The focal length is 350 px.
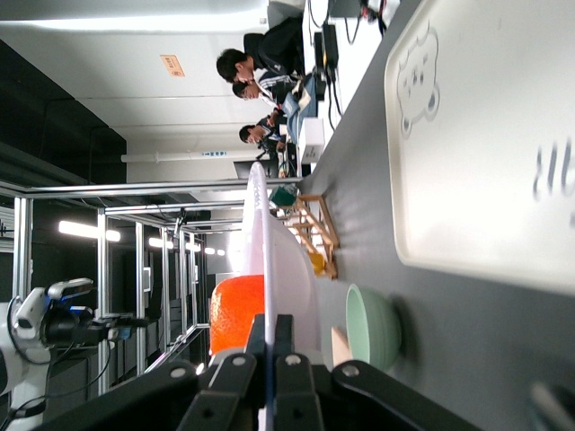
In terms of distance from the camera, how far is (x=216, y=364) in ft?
0.41

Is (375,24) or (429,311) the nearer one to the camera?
(429,311)

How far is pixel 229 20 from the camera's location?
3283 mm

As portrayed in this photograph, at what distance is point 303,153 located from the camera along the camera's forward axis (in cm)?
121.0

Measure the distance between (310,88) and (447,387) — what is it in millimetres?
1040

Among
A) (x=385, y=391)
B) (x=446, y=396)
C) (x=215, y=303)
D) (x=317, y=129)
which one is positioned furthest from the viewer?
(x=317, y=129)

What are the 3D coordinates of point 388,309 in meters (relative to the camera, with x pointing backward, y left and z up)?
(-0.480, -0.135, -0.128)

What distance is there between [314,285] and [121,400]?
10.1cm

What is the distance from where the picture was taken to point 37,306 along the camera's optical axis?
716 millimetres

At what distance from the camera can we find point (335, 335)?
3.061 ft

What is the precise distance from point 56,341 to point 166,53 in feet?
12.00

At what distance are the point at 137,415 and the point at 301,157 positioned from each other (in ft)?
3.88

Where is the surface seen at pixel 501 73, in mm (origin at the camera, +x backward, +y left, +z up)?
(-250, -153, 104)

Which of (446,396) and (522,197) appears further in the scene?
(446,396)

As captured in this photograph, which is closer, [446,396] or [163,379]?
[163,379]

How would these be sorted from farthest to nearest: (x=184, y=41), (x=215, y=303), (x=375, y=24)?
(x=184, y=41) > (x=375, y=24) > (x=215, y=303)

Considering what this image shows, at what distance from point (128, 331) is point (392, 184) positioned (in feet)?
2.00

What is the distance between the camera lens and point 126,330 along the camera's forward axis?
71.9cm

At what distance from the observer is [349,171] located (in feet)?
2.50

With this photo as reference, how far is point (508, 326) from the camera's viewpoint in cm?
25.9

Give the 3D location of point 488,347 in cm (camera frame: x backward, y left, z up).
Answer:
(-28.4, -16.3, -10.7)

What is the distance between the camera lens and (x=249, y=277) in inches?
9.00

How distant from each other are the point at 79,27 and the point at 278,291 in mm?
4051
